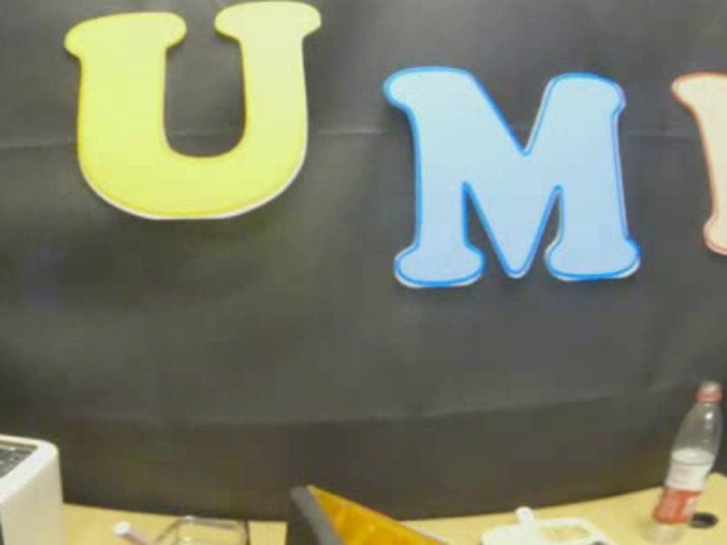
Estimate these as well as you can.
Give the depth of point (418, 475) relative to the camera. 30.9 in
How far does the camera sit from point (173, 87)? 29.2 in
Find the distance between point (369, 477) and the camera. 30.6 in
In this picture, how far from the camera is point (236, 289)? 29.5 in
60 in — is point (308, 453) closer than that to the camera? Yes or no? Yes
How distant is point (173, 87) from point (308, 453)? 23.5 in
